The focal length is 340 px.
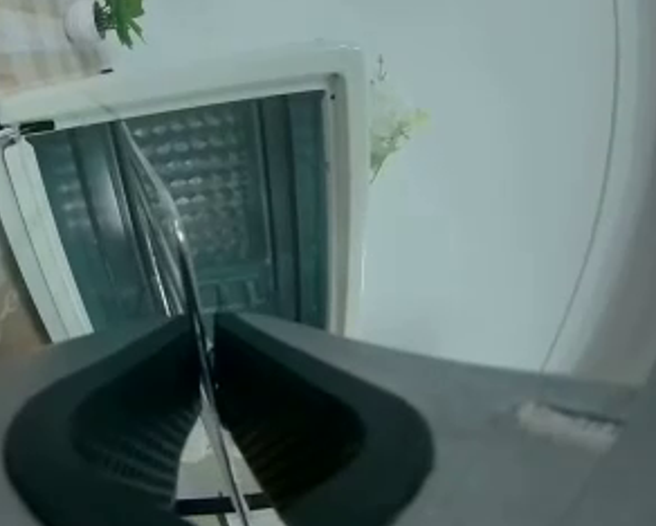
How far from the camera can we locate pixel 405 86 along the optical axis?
63.5 centimetres

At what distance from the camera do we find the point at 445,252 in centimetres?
89.8

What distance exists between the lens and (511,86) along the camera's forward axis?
0.730m

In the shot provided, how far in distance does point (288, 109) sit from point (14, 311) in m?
0.246

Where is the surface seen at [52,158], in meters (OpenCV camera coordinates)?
(-0.200, -0.067, 0.186)

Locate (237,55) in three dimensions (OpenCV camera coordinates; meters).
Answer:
(-0.047, -0.120, 0.168)

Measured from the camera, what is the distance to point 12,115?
0.431ft

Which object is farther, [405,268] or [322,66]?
[405,268]

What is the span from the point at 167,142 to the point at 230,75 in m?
0.274

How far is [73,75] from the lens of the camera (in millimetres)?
274

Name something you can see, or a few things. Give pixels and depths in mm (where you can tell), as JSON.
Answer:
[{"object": "wire rack", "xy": [165, 221]}, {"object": "oven", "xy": [198, 189], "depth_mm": 442}]

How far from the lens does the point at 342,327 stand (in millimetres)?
314

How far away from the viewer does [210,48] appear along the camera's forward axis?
470 millimetres

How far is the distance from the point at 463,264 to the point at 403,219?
259mm

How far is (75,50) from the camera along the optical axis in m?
0.276

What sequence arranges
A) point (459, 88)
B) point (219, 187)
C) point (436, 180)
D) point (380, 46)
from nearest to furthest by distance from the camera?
1. point (219, 187)
2. point (380, 46)
3. point (459, 88)
4. point (436, 180)

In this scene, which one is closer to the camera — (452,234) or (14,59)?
(14,59)

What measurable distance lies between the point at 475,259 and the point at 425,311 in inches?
7.23
